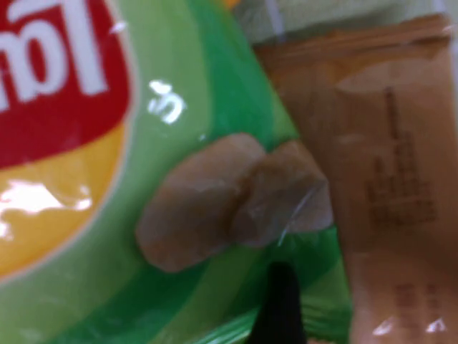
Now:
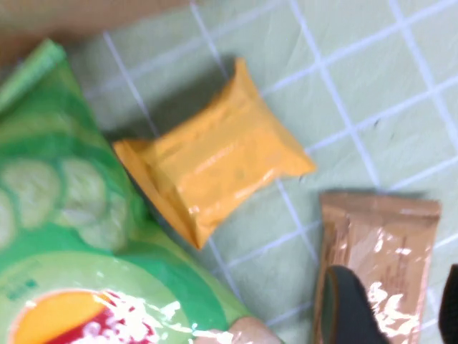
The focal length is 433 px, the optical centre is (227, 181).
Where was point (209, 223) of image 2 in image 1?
out of view
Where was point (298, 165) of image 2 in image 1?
out of view
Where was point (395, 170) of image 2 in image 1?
out of view
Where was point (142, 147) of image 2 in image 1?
out of view
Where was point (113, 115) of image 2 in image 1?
out of view
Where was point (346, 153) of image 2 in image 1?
out of view
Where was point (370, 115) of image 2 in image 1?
out of view
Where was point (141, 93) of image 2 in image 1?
out of view
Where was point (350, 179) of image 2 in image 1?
out of view
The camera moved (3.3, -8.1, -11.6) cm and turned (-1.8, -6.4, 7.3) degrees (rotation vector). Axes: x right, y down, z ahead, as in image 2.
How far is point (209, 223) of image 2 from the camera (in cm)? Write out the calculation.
In image 1: out of view, so can't triangulate
Estimated depth ~ 21.5 cm
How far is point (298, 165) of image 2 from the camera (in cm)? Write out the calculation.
In image 1: out of view, so can't triangulate
Estimated depth ~ 21.9 cm
